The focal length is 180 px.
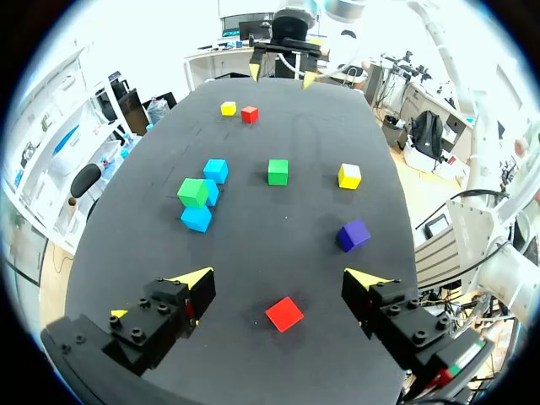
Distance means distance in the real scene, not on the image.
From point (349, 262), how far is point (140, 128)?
6.690 ft

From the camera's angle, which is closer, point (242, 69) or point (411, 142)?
point (411, 142)

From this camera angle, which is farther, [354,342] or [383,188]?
[383,188]

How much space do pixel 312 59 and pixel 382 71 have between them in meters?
2.51

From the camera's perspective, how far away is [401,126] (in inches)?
55.25

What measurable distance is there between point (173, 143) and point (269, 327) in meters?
0.43

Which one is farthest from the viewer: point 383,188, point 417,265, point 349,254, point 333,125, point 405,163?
point 405,163

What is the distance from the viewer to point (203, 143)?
1.164ft

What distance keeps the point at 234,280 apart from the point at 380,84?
2878 millimetres

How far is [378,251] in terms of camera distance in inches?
8.99

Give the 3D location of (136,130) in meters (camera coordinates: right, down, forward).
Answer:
(-1.414, -0.758, 1.225)

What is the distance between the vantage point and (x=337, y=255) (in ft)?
0.75

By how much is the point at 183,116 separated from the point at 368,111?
1.923 ft

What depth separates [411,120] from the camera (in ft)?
4.20

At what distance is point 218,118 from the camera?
414 mm

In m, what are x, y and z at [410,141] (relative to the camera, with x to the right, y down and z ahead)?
(1.331, -0.655, 1.331)

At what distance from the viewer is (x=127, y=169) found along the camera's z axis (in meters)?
0.32

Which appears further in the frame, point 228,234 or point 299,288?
point 228,234

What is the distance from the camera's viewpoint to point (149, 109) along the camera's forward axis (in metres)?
1.40

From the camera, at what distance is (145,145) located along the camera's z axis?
36.9cm

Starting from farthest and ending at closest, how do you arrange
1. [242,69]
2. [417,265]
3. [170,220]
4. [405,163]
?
1. [242,69]
2. [405,163]
3. [417,265]
4. [170,220]

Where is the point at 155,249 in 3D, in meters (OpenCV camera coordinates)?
(-0.191, 0.067, 0.223)

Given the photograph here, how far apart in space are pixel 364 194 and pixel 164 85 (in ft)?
9.20
